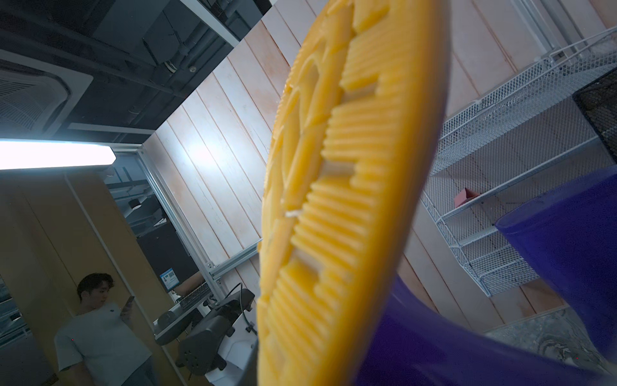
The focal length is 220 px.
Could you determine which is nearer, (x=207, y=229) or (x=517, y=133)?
(x=517, y=133)

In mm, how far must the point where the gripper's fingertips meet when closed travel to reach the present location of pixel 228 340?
294

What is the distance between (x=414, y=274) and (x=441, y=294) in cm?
7.9

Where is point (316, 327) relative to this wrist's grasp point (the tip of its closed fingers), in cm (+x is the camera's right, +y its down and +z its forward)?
(0.4, -2.3, -4.9)

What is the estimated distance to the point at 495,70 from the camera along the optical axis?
471 mm

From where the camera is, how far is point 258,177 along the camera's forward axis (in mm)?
655

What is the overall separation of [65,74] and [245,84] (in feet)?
5.954

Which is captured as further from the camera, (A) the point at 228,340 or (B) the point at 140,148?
(B) the point at 140,148

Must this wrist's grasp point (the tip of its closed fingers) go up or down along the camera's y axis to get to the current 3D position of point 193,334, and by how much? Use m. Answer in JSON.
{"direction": "down", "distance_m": 0.160}

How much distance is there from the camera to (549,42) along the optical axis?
431 mm

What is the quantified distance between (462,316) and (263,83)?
79.2cm

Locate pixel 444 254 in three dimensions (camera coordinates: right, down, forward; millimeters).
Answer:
(376, 152, 547)

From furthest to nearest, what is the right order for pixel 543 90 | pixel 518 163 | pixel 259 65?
pixel 259 65 > pixel 518 163 > pixel 543 90

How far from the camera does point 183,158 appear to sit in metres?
0.712

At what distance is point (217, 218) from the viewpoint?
2.300 ft

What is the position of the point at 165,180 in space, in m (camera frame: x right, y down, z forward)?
(-0.444, -0.030, 0.734)

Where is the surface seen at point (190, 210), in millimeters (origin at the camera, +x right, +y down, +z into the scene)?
(-352, 61, 720)

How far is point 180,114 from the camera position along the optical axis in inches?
27.60

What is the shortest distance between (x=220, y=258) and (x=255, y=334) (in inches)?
17.01

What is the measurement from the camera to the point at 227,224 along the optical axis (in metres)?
0.694

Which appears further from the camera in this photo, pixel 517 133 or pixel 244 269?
pixel 244 269

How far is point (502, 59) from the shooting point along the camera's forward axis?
46.6cm

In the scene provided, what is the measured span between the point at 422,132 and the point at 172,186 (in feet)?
2.679

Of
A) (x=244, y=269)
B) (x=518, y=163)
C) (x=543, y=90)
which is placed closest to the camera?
(x=543, y=90)

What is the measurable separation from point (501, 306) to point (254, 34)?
0.922m

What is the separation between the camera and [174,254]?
78.5cm

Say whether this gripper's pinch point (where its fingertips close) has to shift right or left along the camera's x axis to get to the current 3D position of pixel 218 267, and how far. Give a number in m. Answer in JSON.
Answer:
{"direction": "left", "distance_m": 0.248}
